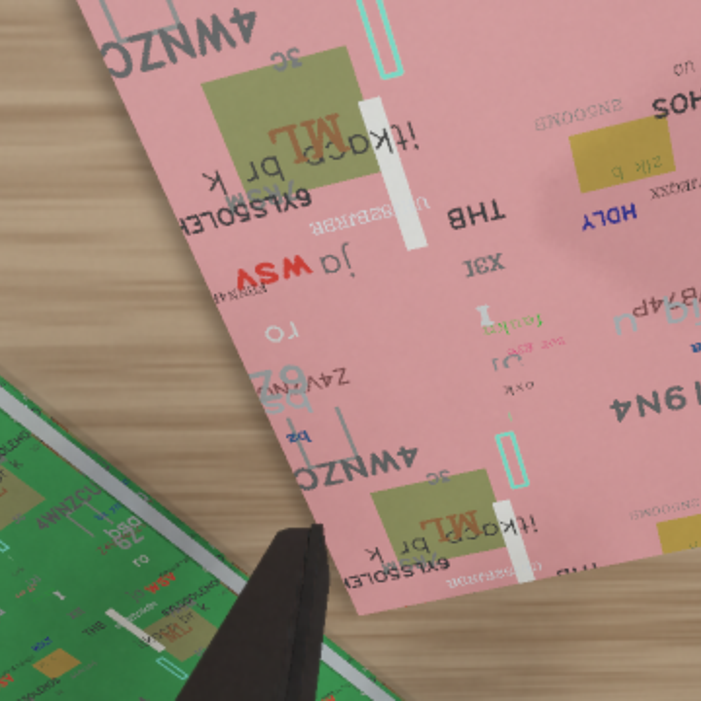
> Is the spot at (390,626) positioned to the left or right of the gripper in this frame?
Left.
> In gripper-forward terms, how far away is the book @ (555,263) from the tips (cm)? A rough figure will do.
9 cm.
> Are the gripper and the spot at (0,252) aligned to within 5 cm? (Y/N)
N.
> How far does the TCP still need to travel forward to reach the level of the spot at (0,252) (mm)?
97 mm.
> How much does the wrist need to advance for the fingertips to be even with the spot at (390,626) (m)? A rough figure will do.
0.09 m.
